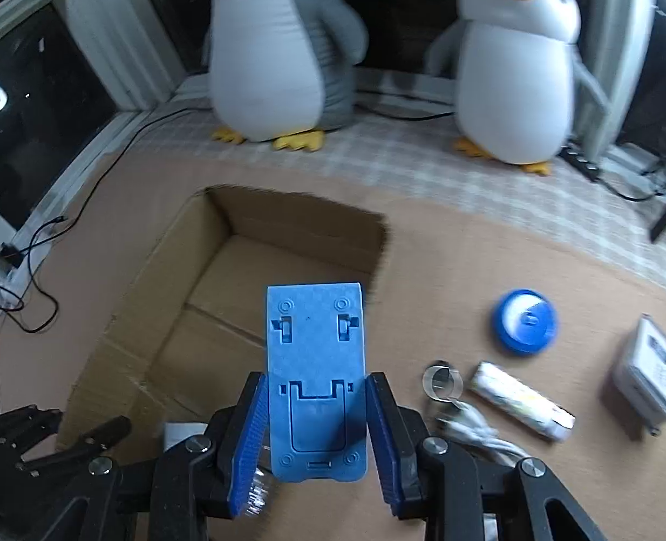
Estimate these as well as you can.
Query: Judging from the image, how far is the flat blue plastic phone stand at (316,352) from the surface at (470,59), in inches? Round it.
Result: 11in
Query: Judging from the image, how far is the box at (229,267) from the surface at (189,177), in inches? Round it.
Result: 7in
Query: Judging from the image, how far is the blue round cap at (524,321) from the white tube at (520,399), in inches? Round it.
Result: 2in
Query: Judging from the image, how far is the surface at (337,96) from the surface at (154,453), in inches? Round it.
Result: 15in
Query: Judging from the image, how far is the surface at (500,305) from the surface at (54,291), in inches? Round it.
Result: 20in
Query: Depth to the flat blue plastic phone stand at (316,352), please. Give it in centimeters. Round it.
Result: 12cm
